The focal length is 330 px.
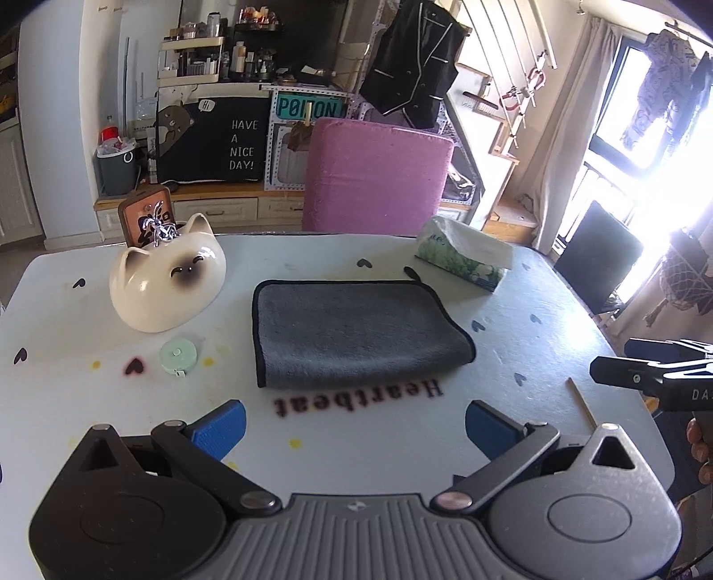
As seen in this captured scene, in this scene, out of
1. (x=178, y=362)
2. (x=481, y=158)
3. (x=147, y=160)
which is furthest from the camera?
(x=481, y=158)

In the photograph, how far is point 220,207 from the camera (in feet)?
5.449

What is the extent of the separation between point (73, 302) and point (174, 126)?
143.6cm

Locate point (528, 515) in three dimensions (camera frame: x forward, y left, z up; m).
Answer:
(0.051, -0.034, -0.037)

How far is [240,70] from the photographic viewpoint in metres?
1.206

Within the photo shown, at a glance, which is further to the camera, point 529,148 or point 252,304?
point 529,148

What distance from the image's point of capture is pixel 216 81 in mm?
1204

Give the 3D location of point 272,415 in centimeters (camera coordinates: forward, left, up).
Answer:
(36.0, 9.3, -10.3)

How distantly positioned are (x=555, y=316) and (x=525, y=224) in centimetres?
213.7

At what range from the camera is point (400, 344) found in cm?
46.0

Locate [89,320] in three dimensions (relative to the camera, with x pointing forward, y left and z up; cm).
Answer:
(37.2, 38.9, 0.6)

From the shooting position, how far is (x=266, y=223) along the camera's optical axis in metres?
1.832

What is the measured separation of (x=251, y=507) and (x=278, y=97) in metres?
1.731

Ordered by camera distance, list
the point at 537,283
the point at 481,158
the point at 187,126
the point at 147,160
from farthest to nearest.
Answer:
the point at 481,158
the point at 147,160
the point at 187,126
the point at 537,283

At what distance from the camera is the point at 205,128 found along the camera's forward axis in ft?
4.487

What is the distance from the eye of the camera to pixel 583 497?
0.168 ft

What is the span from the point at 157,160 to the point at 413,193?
1.428 meters

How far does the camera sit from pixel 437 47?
1.180m

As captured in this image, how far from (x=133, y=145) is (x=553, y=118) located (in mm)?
3046

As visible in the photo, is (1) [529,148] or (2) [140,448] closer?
(2) [140,448]

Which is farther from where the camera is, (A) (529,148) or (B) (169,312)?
(A) (529,148)

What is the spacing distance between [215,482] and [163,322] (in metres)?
0.389

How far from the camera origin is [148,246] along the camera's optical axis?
0.349m
